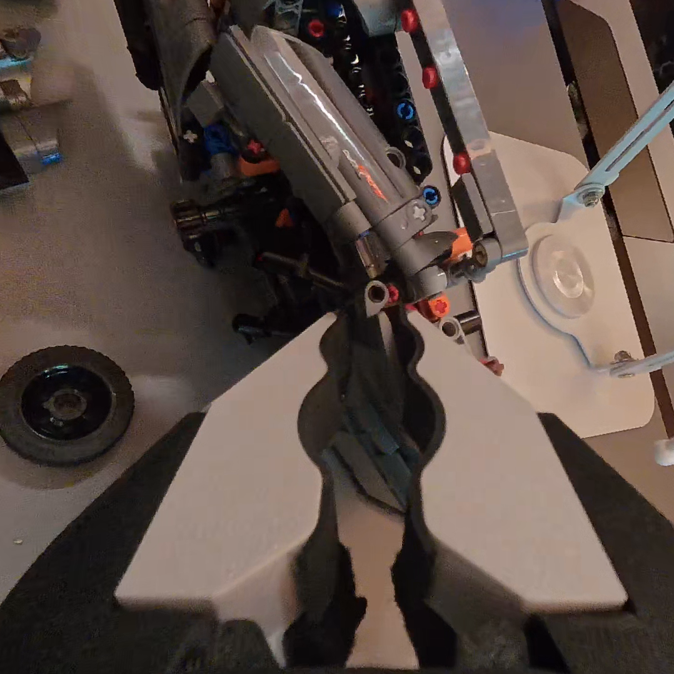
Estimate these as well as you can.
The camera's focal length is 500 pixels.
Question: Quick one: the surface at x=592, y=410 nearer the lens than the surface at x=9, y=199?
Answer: no

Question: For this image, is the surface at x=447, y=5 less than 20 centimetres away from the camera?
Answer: no

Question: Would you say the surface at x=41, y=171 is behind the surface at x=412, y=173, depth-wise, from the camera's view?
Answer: yes

